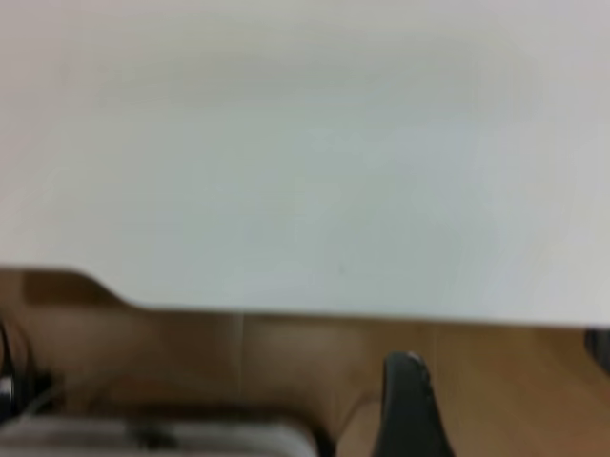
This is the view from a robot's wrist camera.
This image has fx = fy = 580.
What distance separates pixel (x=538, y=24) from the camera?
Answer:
42.6 centimeters
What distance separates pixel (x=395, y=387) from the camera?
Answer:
10.7 centimeters
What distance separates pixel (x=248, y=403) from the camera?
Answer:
75.3 centimeters
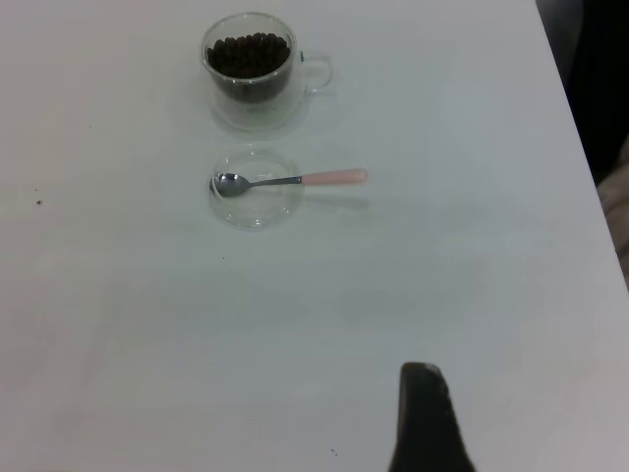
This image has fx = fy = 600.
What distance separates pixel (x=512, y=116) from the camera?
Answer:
59.1 centimeters
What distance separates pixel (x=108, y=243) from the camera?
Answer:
53.4 centimeters
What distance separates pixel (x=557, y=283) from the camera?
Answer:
50.3 centimeters
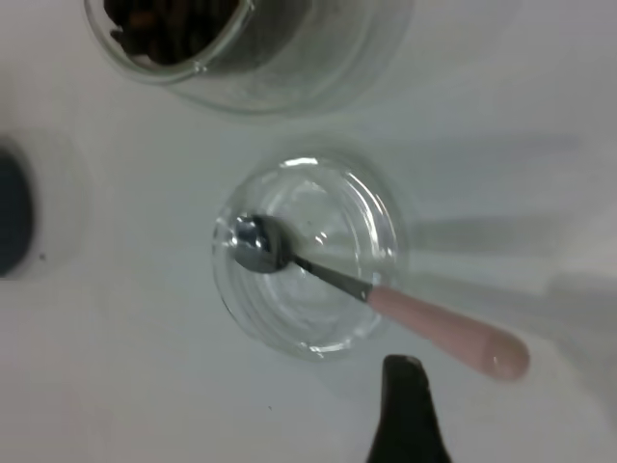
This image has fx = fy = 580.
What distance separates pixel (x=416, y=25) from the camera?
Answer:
23.1 centimeters
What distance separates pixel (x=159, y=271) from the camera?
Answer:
31.7 centimeters
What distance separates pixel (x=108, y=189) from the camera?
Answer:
33.5 centimeters
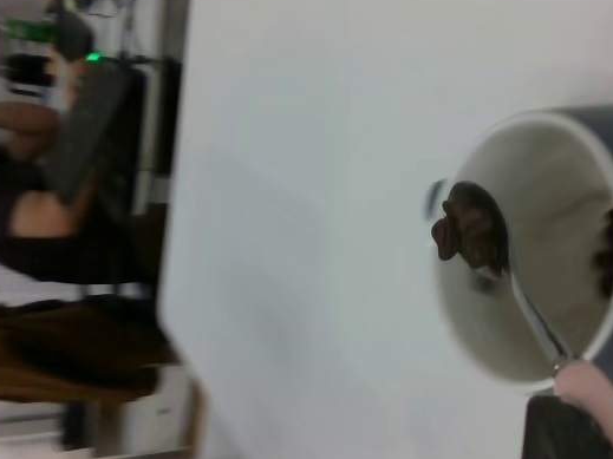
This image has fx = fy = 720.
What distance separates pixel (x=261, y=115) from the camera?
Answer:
58.6 centimeters
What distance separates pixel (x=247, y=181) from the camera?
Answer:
61.0 centimeters
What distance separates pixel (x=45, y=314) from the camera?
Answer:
166.7 centimeters
